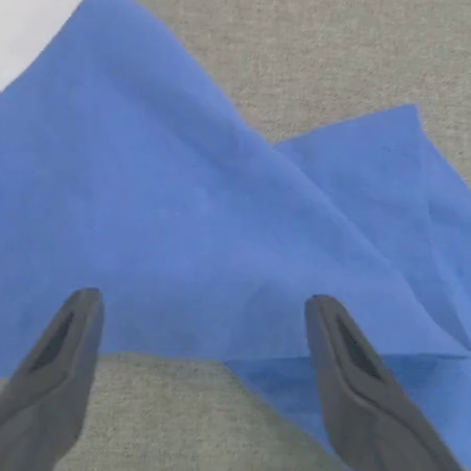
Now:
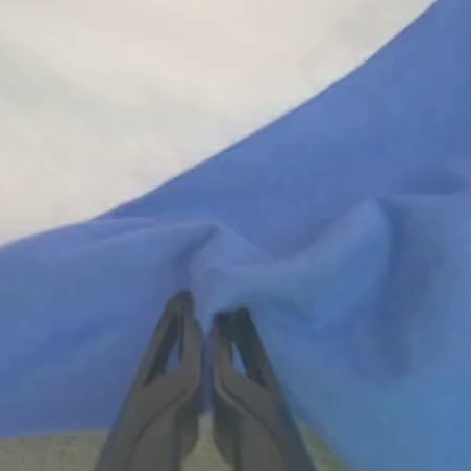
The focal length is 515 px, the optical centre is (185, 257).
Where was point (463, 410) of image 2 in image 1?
[137, 273]
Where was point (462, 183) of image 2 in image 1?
[109, 129]
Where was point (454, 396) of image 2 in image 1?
[128, 265]
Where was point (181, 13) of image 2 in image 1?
out of view
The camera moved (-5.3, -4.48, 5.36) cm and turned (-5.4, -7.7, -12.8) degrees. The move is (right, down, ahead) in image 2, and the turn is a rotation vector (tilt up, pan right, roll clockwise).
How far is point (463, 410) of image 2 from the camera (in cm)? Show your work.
Match in image 1: (137, 273)
Lens distortion: small
Corrected for the turn = (137, 273) rotated by (5.4, 7.7, 12.8) degrees = (209, 221)
Parallax in x = 209 - 463 = -254 px
Pixels from centre = 209 - 185 = 24 px
Depth = (focal length × move right - pixels from centre × move ahead) / parallax = (515 × (-5.3) - 24 × 5.36) / (-254) = (-2729.5 - 128.64) / (-254) = -2858.14 / (-254) = 11.3 cm
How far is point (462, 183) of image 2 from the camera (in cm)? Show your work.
Match in image 1: (109, 129)
Lens distortion: small
Corrected for the turn = (109, 129) rotated by (5.4, 7.7, 12.8) degrees = (213, 71)
Parallax in x = 213 - 462 = -249 px
Pixels from centre = 213 - 185 = 28 px
Depth = (focal length × move right - pixels from centre × move ahead) / parallax = (515 × (-5.3) - 28 × 5.36) / (-249) = (-2729.5 - 150.08) / (-249) = -2879.58 / (-249) = 11.6 cm
